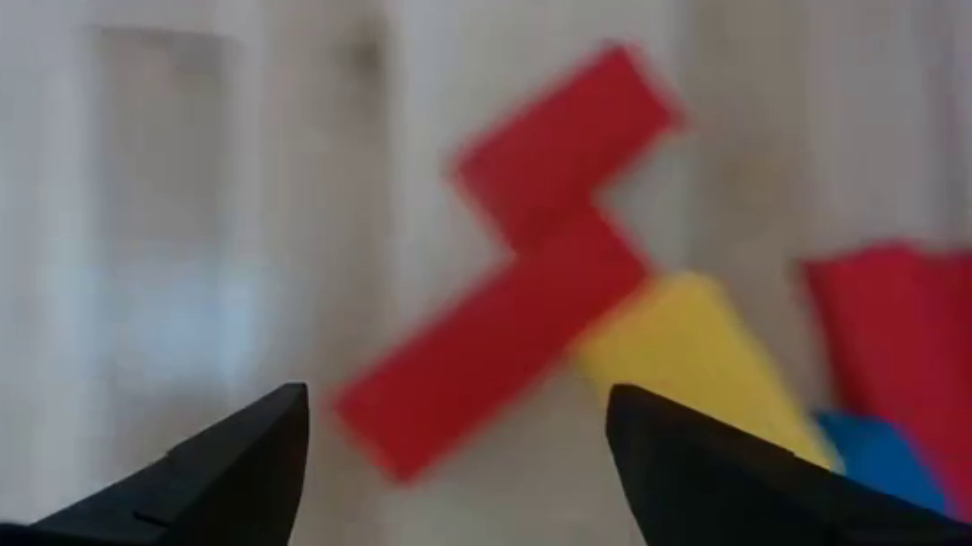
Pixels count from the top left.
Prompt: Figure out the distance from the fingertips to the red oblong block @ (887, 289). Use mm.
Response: 141 mm

